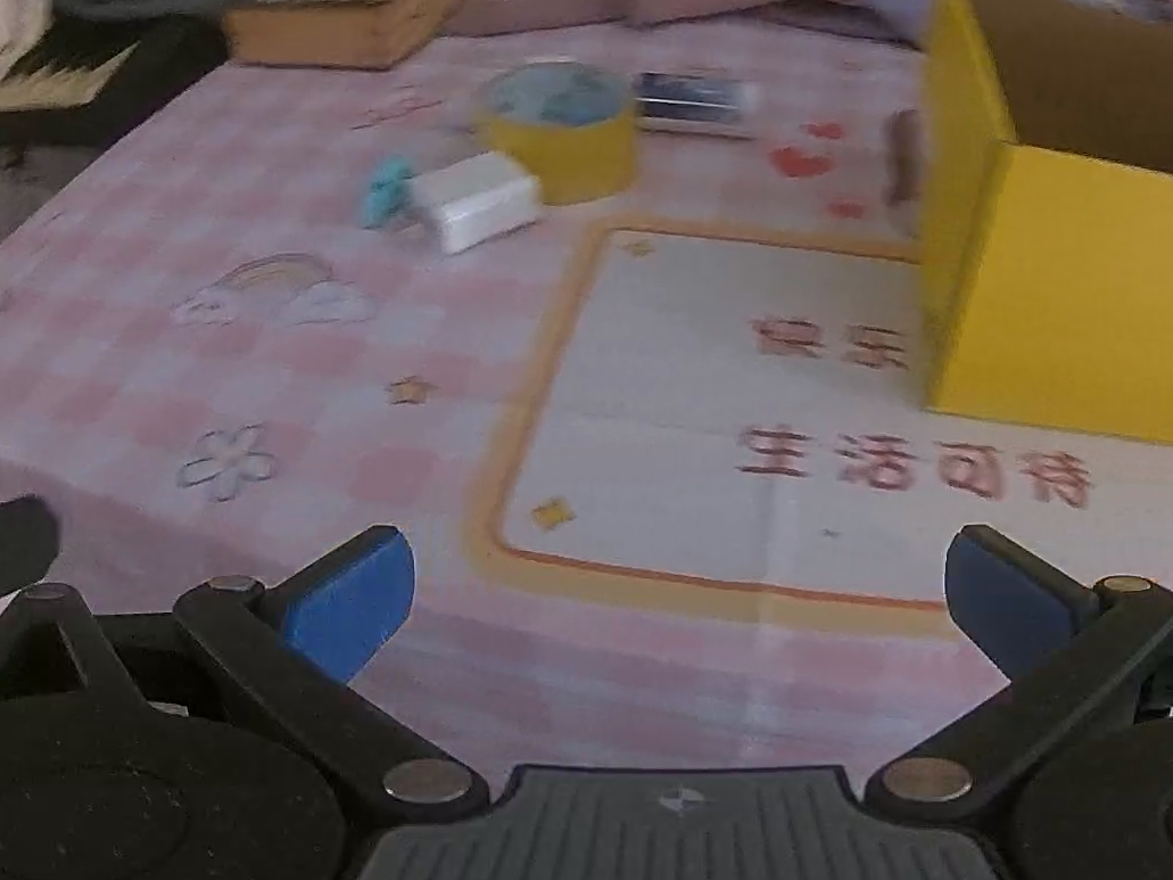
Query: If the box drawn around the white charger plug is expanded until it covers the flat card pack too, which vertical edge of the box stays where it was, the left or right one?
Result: left
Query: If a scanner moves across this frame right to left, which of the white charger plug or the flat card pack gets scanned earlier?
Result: the flat card pack
